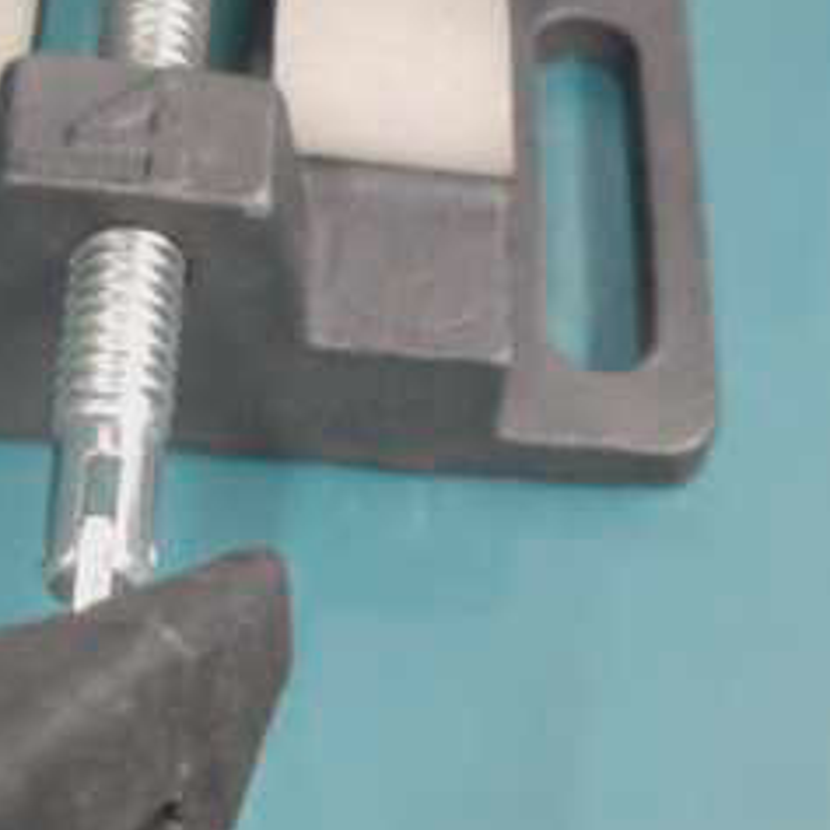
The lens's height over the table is 26.4 centimeters.
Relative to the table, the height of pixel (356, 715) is 0.0 centimeters.
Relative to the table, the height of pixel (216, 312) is 3.3 centimeters.
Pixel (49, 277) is 3.8 centimeters above the table.
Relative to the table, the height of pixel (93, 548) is 4.9 centimeters.
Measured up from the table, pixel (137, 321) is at 4.8 centimeters.
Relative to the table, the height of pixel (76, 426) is 4.8 centimeters.
